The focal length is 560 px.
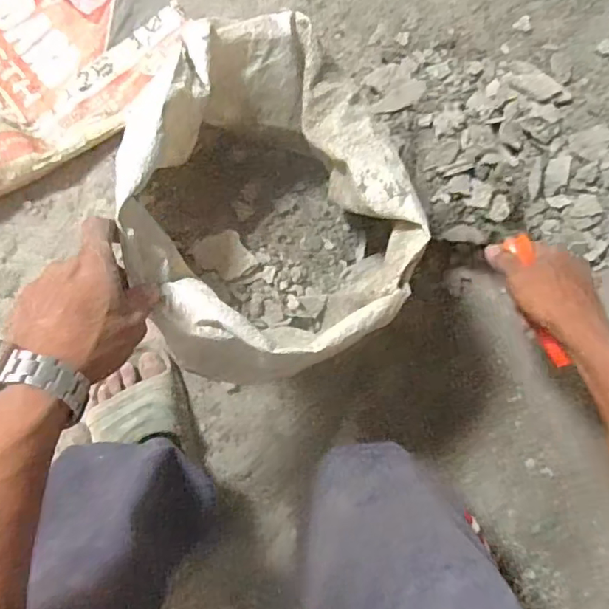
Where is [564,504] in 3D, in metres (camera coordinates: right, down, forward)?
(0.295, 0.233, 0.668)

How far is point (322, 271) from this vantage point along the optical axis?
56.3 centimetres

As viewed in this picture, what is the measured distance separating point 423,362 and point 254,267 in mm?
272

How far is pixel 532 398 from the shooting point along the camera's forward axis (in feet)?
2.260

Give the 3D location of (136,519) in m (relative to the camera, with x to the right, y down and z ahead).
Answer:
(-0.132, 0.169, 0.417)

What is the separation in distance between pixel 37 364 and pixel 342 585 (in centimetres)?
26.8

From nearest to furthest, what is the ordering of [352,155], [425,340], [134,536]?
1. [134,536]
2. [352,155]
3. [425,340]

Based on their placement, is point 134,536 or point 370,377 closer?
point 134,536

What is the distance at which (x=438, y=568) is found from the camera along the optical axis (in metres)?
0.427

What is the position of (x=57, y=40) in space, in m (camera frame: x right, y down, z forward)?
(-0.327, -0.345, 0.718)

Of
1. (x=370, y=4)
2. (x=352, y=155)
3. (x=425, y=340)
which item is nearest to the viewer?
(x=352, y=155)

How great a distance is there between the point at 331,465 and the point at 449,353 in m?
0.259

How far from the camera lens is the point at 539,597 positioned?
65.1cm

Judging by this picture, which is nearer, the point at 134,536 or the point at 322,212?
the point at 134,536

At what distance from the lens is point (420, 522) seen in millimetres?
447

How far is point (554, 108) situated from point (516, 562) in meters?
0.532

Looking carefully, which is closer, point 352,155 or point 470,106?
point 352,155

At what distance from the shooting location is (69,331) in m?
0.289

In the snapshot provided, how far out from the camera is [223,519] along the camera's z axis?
2.124 ft

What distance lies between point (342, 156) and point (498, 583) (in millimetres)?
363

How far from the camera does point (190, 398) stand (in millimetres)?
664

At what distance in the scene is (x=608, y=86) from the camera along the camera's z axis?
2.411 feet

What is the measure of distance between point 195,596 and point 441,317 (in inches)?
17.25
